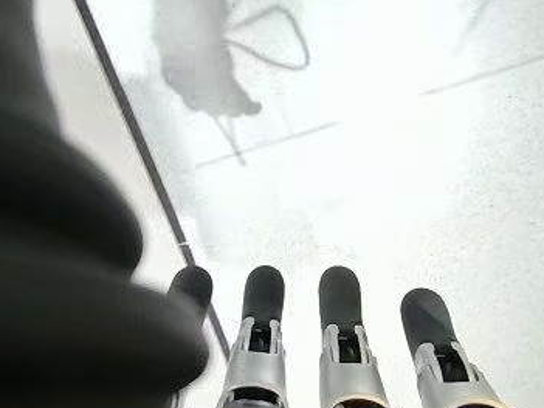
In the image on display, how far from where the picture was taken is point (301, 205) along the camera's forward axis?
0.601m

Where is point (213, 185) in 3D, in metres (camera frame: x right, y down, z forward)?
(-0.076, -0.023, 0.606)

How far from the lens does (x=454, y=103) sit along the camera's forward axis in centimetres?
55.9

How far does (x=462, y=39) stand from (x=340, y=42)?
0.434 ft

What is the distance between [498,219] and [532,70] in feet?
0.551

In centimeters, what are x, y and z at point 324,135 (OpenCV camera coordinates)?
(6.4, -8.1, 58.2)

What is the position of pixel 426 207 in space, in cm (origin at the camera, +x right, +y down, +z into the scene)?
(19.2, 0.6, 58.5)

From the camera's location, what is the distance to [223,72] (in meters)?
0.580

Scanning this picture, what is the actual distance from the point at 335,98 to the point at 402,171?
11.9cm

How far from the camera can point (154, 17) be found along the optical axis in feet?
1.882

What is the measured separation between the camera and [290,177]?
1.955 ft

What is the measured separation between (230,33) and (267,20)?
0.045 meters

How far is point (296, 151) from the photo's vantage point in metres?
0.590

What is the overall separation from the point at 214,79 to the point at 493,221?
0.382 metres

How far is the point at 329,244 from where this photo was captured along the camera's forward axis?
0.607 metres

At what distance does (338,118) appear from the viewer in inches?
22.70

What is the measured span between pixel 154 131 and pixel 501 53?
1.342 ft

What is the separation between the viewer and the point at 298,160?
591mm
